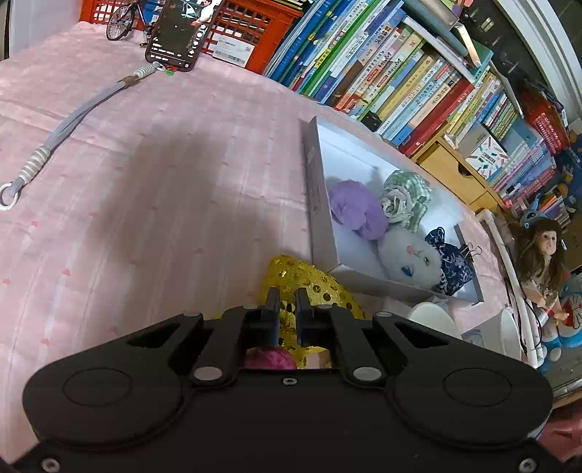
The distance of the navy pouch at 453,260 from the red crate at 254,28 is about 0.446 m.
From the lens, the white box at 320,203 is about 0.258 m away.
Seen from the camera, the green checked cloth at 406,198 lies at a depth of 0.313 m.
